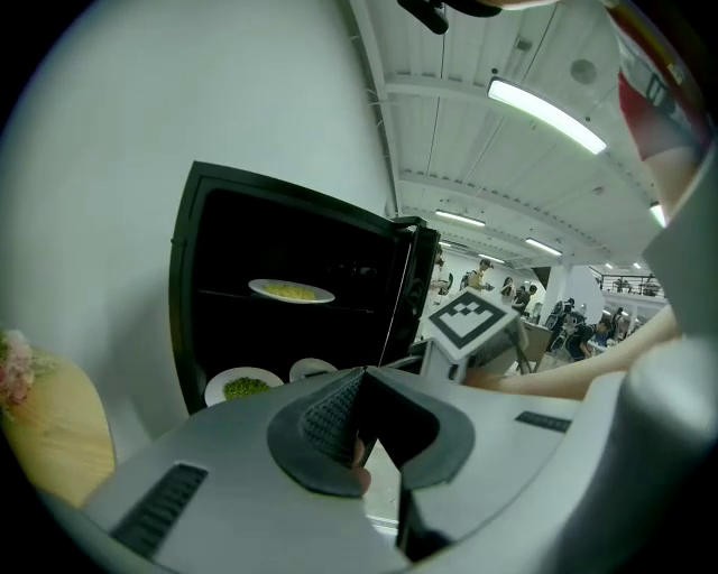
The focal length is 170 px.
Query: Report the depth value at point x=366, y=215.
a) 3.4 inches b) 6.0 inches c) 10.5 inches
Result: c
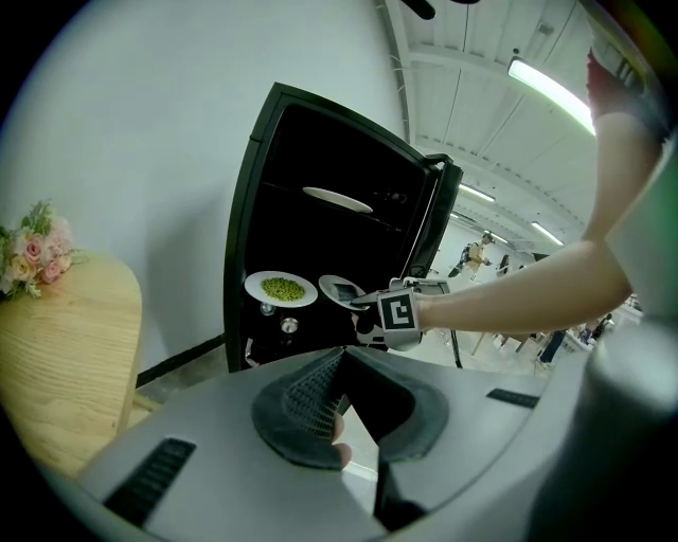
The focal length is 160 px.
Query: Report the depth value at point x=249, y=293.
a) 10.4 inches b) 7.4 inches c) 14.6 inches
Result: a
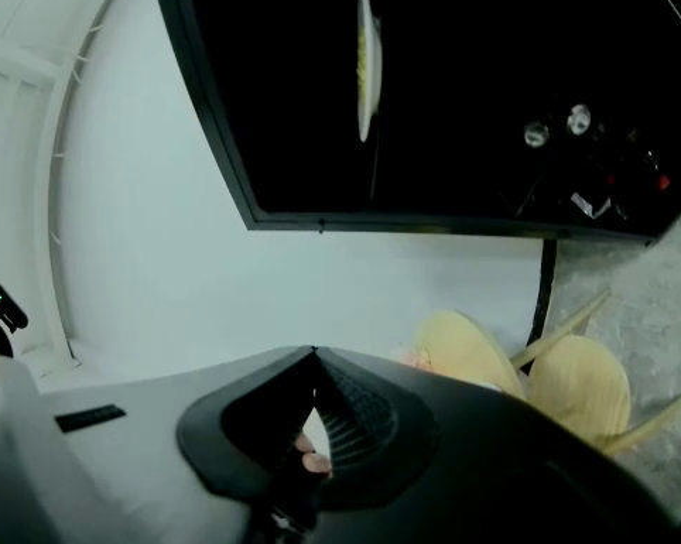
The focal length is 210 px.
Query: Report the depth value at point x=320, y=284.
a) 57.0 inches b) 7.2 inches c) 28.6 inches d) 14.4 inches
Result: c
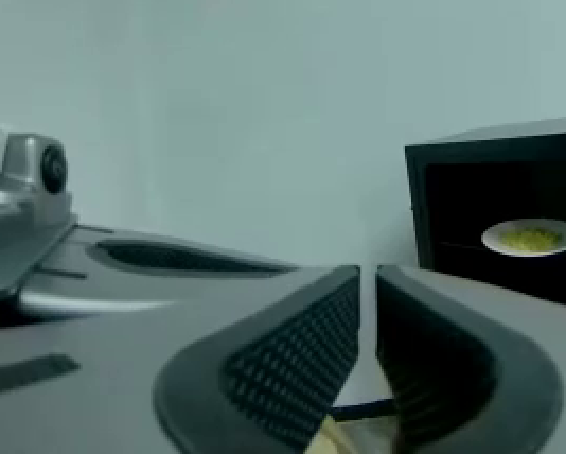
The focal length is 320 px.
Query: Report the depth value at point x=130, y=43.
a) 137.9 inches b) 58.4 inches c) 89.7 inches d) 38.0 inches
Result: d
